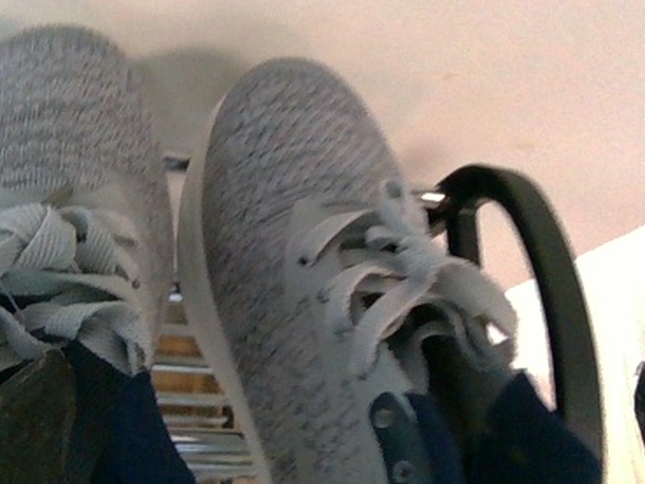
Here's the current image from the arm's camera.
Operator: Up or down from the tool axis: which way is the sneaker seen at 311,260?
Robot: down
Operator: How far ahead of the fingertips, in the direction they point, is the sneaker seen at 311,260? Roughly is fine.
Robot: 10 centimeters
